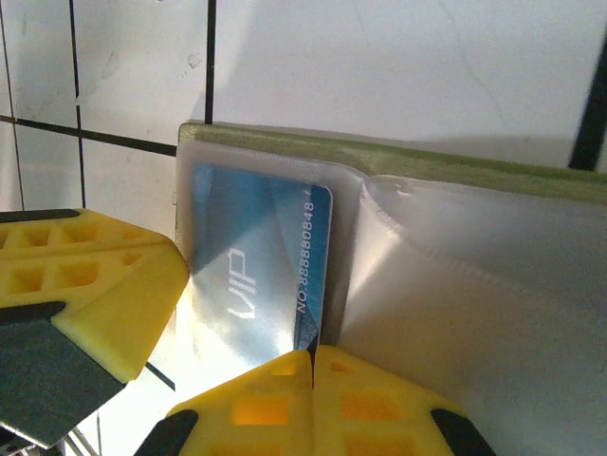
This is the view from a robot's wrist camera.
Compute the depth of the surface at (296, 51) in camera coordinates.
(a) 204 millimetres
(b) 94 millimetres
b

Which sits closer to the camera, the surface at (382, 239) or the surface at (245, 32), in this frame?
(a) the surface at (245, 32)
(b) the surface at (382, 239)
b

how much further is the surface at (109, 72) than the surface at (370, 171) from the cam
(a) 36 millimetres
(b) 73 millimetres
b

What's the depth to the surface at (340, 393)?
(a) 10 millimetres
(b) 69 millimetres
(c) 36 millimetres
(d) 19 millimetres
b

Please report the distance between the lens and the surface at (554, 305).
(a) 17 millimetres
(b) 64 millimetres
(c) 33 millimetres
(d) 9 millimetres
b

